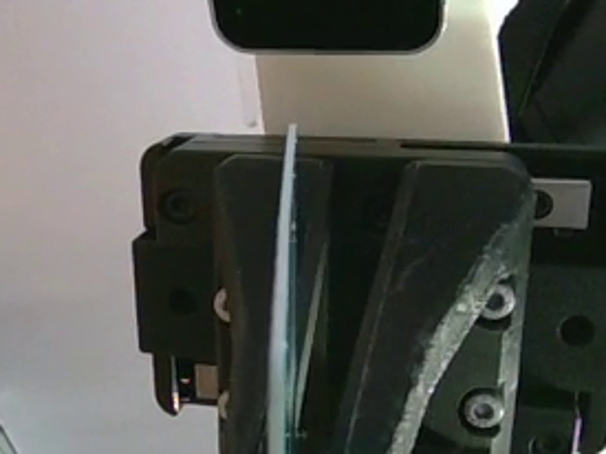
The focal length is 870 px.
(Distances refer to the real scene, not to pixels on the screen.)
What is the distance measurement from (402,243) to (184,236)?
56mm

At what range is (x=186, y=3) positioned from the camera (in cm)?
61.5

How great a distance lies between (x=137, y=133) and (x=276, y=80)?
486 mm

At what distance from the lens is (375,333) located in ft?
0.394

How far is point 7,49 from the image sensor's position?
62.5 centimetres

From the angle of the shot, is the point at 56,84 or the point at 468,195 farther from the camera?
the point at 56,84

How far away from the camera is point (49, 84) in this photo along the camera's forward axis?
2.089 feet

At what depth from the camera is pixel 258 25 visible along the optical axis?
16.0 cm

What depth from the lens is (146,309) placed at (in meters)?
0.183

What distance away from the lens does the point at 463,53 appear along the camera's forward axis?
178 millimetres

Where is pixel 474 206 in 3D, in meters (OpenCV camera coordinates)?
(0.028, -0.003, 0.143)

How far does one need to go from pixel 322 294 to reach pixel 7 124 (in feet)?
1.834

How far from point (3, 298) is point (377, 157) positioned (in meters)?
0.617

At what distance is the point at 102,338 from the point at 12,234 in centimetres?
11.7

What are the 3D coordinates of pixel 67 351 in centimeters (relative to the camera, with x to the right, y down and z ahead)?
(-20.5, 10.8, 73.7)

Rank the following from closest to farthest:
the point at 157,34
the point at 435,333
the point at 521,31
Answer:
the point at 435,333 < the point at 521,31 < the point at 157,34

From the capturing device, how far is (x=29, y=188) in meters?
0.670

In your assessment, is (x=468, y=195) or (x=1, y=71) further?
(x=1, y=71)

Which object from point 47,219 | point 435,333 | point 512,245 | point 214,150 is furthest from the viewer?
point 47,219

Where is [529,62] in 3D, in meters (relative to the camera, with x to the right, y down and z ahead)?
(0.060, -0.043, 0.235)

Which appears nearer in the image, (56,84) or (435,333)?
(435,333)

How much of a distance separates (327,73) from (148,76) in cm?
47.6

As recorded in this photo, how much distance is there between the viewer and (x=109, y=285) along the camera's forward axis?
0.709 meters
